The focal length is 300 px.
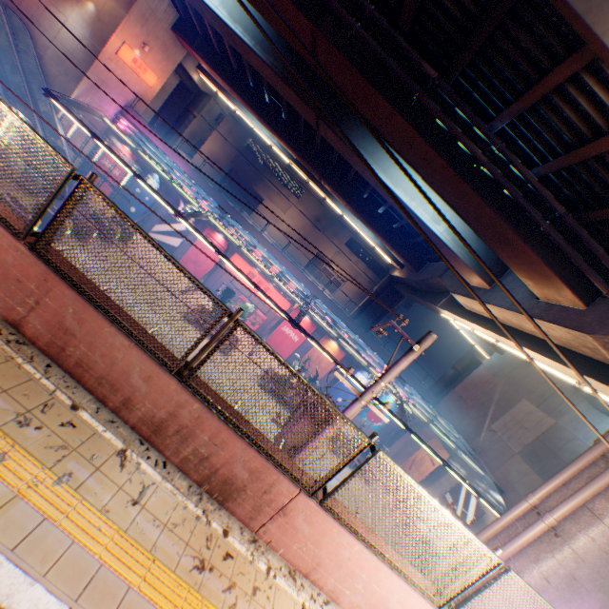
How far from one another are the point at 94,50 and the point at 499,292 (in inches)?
1163

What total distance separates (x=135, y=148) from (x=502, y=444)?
28.0 m

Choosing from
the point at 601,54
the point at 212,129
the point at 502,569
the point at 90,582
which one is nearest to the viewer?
the point at 90,582

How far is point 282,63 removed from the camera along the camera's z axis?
13469 millimetres

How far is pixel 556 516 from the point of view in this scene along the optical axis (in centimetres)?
628

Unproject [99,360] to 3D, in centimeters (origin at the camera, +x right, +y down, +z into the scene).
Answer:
(-275, 75, 408)

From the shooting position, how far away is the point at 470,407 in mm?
24531

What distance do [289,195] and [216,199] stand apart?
21457mm

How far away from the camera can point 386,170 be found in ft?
45.7

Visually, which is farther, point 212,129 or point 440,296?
point 212,129

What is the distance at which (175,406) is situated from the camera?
13.5ft

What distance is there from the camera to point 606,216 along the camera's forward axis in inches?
303

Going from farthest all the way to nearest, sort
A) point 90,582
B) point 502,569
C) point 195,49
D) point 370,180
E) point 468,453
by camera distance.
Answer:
1. point 195,49
2. point 468,453
3. point 370,180
4. point 502,569
5. point 90,582

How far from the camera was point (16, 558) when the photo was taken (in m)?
2.55

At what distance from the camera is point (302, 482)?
418 centimetres

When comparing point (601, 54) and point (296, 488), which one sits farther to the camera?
point (601, 54)

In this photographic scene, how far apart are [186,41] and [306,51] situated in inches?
1150

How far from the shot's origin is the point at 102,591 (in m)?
2.78

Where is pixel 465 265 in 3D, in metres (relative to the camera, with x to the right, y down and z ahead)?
(7.72, -1.84, 14.57)

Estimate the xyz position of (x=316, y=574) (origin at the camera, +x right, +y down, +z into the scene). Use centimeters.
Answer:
(17, 392, 443)

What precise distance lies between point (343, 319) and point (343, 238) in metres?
22.2

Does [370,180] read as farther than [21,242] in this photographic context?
Yes

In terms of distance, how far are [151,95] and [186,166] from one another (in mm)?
7395
